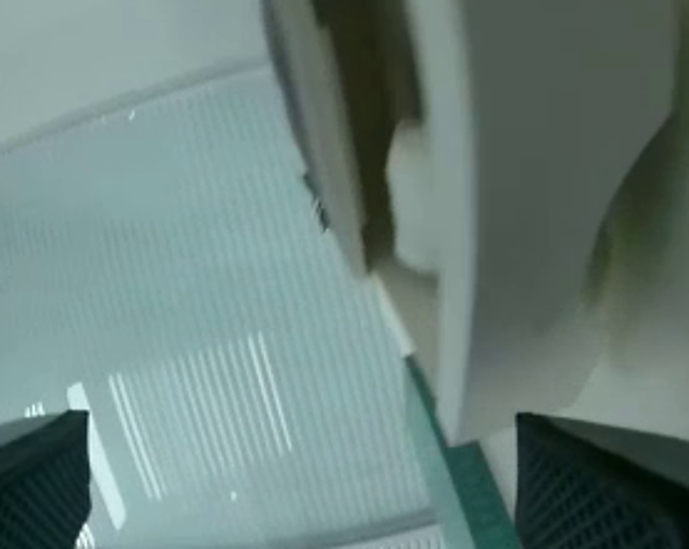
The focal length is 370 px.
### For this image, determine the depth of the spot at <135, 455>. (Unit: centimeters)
Roughly 74.5 centimeters.

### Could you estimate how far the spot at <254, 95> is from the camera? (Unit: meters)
It's 0.714 meters away.

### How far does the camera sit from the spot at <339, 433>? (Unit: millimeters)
Its depth is about 764 millimeters.

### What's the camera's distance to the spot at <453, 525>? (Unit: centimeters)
The spot at <453, 525> sits about 33.4 centimeters away.

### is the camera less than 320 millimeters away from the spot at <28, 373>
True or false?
False.

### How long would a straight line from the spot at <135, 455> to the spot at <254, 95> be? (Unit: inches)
33.7 inches

